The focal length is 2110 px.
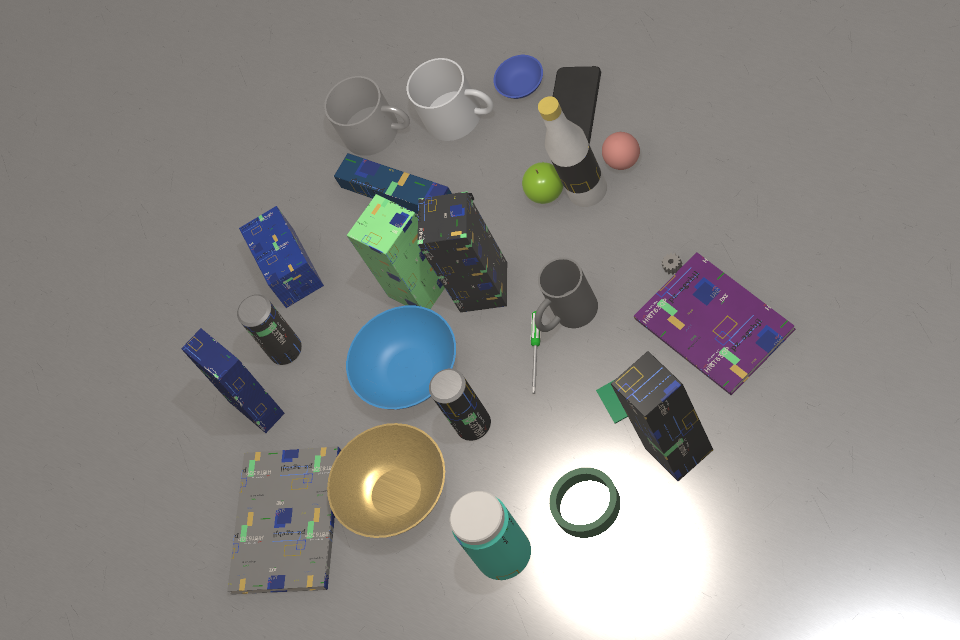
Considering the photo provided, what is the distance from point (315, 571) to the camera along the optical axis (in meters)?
2.971

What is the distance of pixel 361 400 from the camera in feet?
10.161

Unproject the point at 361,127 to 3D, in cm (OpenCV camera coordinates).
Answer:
(-18.2, -29.6, 323.7)

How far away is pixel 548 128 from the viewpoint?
2.991 meters

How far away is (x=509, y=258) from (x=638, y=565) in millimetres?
540

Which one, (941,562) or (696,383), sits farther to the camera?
(696,383)

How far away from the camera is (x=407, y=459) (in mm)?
3019

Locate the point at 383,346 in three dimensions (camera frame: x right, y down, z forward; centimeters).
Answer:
(-14.3, 3.9, 311.6)

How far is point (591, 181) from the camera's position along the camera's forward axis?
121.73 inches

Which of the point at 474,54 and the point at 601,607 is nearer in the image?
the point at 601,607

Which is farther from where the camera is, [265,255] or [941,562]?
[265,255]

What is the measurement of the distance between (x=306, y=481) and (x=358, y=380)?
0.166m

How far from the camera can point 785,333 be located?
9.633ft

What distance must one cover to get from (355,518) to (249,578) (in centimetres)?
17.5

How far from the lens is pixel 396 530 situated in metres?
2.956

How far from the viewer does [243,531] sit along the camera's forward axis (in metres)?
3.035

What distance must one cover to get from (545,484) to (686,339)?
286mm
